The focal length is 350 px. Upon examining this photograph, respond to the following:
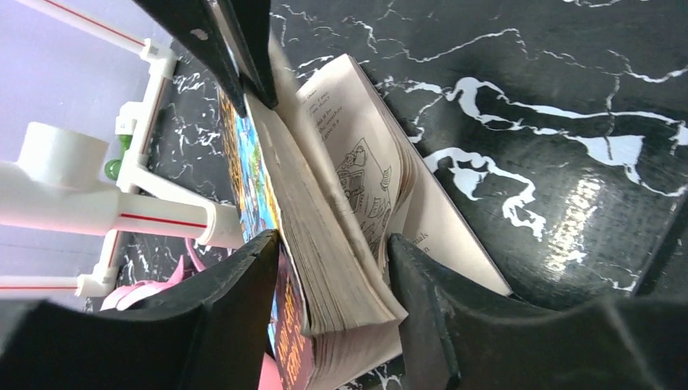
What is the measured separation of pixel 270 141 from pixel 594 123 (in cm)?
13.7

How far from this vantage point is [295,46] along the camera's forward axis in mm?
325

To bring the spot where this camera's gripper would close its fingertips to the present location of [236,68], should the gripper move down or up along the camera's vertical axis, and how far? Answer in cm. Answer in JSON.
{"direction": "up", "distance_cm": 7.2}

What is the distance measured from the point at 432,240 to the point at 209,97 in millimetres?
369

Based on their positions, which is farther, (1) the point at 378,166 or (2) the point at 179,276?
(2) the point at 179,276

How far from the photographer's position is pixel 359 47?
0.262 metres

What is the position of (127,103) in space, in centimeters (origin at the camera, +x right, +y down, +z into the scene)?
(-34.8, -15.7, 57.6)

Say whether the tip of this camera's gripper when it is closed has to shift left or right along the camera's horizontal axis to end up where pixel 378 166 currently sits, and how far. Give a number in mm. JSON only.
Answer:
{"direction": "right", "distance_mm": 25}

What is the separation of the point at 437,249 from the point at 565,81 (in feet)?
0.321

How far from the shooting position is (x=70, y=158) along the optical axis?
19.3 centimetres

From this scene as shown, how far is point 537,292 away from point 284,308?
4.35 inches

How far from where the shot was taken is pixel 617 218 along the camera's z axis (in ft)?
0.445

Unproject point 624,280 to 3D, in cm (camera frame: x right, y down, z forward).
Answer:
(10.8, 3.1, 13.1)

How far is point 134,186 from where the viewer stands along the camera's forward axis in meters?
0.540

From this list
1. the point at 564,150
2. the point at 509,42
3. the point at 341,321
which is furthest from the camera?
the point at 509,42

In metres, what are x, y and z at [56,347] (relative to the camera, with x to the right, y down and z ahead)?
(-0.026, 0.014, 0.032)

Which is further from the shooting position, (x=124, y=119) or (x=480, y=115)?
(x=124, y=119)

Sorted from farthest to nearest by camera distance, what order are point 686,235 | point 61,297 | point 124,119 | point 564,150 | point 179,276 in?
1. point 124,119
2. point 61,297
3. point 179,276
4. point 564,150
5. point 686,235

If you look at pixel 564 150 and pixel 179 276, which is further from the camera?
pixel 179 276

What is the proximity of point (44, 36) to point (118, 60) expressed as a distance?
9.6 centimetres

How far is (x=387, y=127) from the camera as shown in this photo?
19.7 cm

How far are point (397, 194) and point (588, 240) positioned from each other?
84 mm

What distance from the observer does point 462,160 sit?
0.187 m

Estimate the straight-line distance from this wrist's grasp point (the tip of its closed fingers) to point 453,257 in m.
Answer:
0.066

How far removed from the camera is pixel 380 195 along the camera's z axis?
0.614ft

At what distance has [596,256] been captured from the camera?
5.43 inches

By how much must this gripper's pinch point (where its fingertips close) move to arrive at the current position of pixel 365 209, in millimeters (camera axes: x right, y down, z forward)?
(17, -12, 42)
